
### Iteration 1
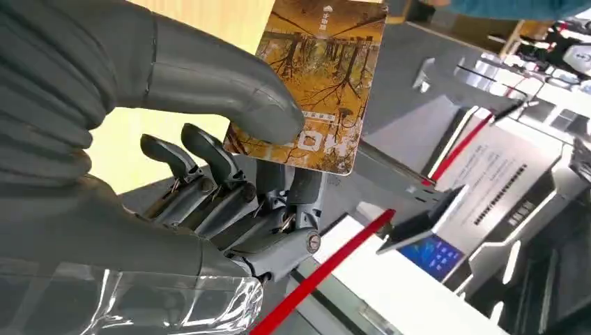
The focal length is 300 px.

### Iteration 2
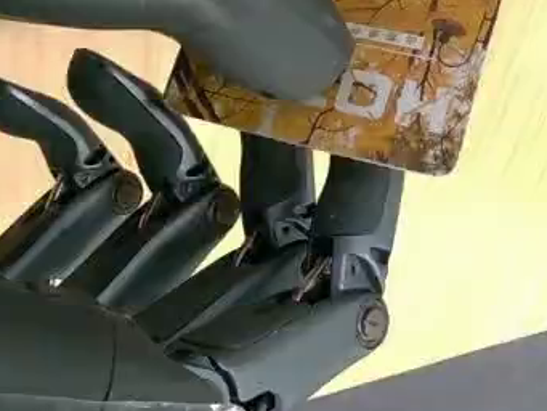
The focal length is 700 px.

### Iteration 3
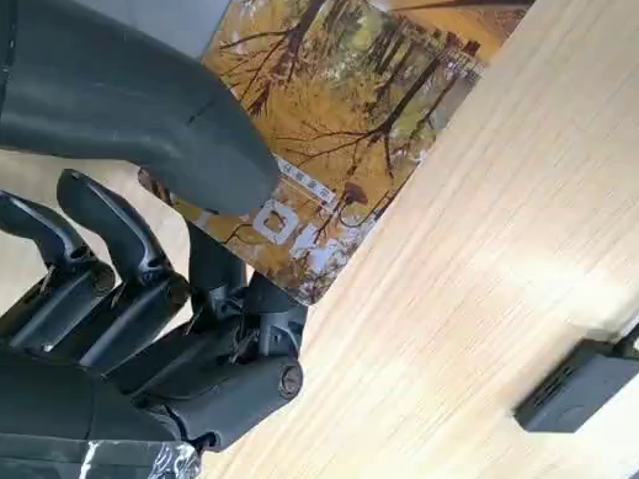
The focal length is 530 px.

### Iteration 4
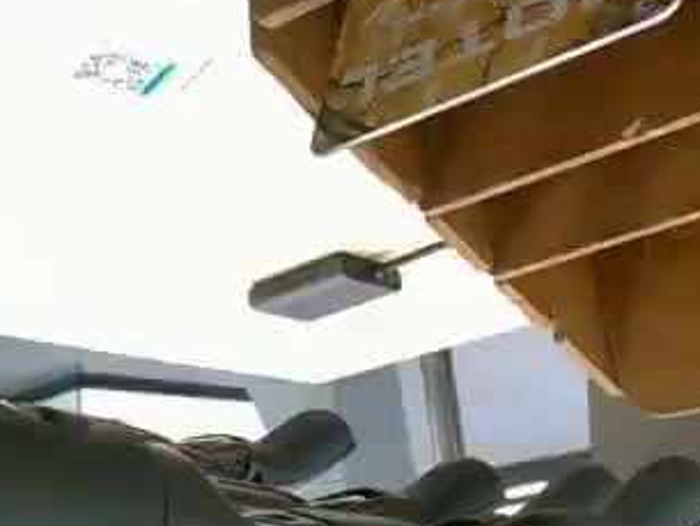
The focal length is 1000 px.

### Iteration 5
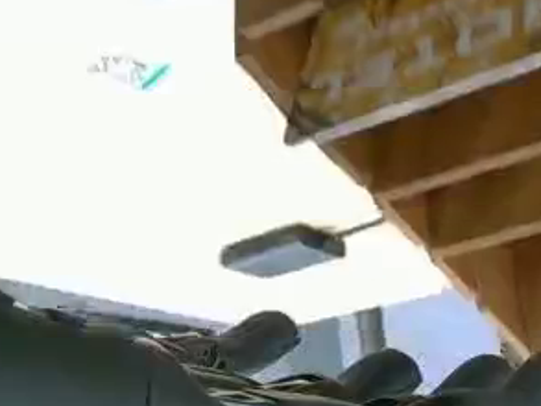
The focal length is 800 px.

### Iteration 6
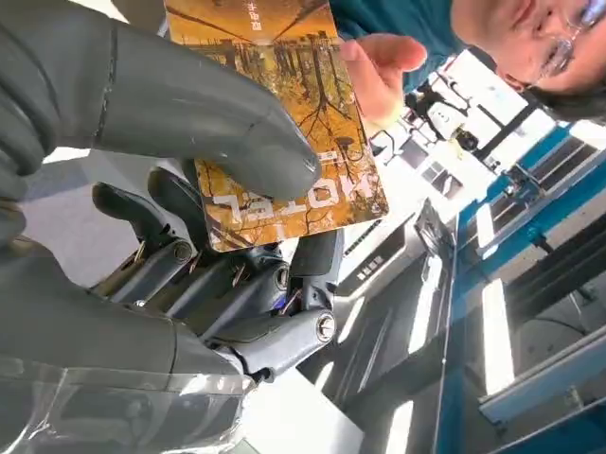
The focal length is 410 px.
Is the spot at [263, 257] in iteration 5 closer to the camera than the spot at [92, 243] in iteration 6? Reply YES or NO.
YES

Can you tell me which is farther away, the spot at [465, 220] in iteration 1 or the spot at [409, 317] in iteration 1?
The spot at [465, 220] in iteration 1

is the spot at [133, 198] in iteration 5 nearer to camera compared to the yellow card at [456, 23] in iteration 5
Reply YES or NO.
NO

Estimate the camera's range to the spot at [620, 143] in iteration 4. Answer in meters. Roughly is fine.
Approx. 0.2 metres

